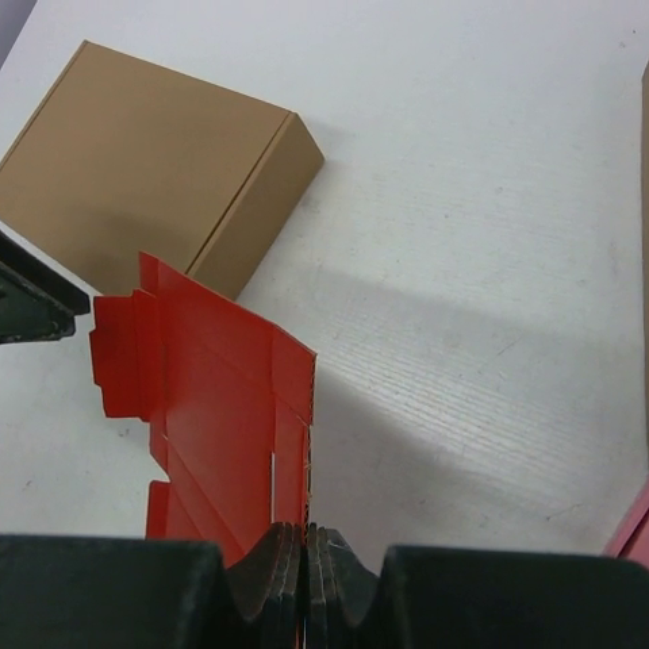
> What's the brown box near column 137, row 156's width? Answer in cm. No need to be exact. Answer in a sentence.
For the brown box near column 137, row 156, the width is 18 cm.
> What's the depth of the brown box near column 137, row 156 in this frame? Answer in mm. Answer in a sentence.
In camera coordinates, the brown box near column 137, row 156 has a depth of 411 mm.
